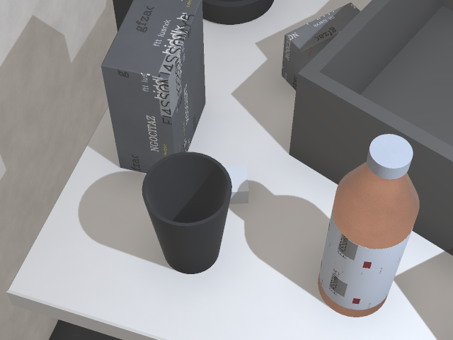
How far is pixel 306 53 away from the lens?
0.792 metres

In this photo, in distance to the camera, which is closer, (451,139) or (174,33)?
(174,33)

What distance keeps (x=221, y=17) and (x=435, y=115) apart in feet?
0.860

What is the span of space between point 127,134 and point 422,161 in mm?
270

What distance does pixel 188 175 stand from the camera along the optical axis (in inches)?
26.78

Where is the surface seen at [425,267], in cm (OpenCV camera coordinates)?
(18.3, 8.9, 71.2)

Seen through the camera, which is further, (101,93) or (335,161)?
(101,93)

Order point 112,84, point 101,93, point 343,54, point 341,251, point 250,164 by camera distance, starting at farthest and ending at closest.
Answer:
point 101,93
point 250,164
point 343,54
point 112,84
point 341,251

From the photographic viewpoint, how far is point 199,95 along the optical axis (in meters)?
0.786

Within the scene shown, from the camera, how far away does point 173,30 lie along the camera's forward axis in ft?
2.233

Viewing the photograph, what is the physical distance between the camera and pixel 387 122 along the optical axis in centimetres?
65.7

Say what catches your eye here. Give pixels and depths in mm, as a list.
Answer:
- box (156, 81): 654 mm
- cup (188, 200): 706 mm

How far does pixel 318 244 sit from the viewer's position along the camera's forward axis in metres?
0.726

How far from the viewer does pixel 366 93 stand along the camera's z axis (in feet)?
2.727

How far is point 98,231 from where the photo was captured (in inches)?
28.91

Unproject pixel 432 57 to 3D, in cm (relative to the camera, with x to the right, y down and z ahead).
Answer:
(22.9, -12.4, 86.2)

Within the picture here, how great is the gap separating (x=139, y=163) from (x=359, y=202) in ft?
0.889

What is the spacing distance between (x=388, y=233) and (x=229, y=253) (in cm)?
19.3
